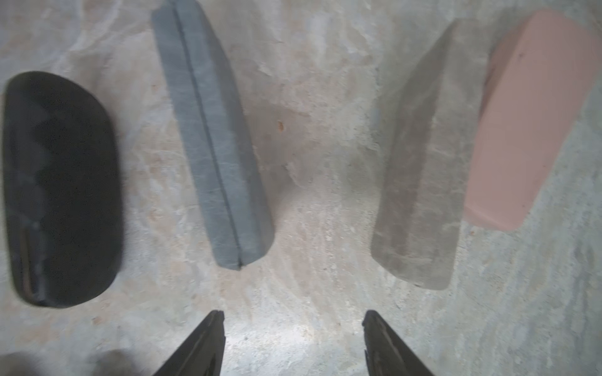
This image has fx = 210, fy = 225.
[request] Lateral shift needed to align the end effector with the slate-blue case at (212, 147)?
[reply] From here, 0.051 metres left.
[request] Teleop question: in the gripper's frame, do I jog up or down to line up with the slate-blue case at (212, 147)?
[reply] Move up.
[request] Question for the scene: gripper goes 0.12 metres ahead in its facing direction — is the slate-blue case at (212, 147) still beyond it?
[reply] no
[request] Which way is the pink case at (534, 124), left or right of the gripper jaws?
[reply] Right, judging by the image.
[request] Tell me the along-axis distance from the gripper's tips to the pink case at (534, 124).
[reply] I'd say 0.115 metres.
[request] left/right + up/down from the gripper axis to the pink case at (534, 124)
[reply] Move 0.193 metres right and 0.061 metres up.
